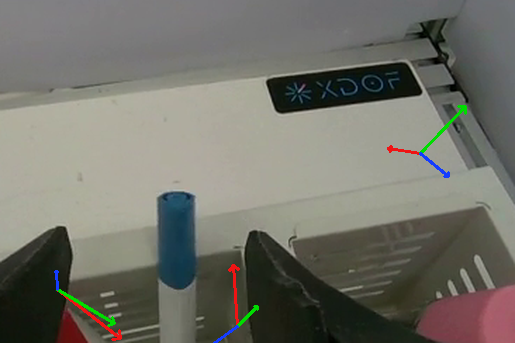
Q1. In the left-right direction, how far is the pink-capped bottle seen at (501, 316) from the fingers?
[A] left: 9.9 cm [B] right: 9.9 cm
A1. B

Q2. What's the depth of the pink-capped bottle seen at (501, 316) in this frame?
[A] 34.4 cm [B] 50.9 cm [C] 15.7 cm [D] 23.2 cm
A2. C

